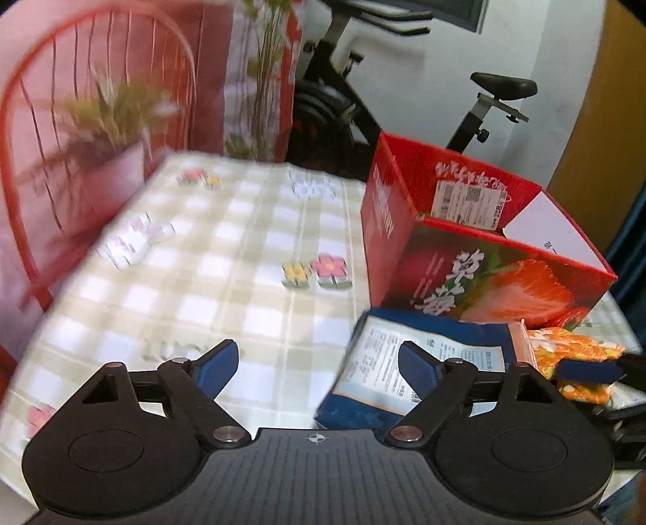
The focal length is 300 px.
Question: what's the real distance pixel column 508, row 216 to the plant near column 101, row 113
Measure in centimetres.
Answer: The plant near column 101, row 113 lies at a distance from pixel column 508, row 216 of about 67.2 cm.

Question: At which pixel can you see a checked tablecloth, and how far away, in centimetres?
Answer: column 226, row 259, 33.6 cm

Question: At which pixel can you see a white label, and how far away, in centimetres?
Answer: column 378, row 363, 22.0 cm

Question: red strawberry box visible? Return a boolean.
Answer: true

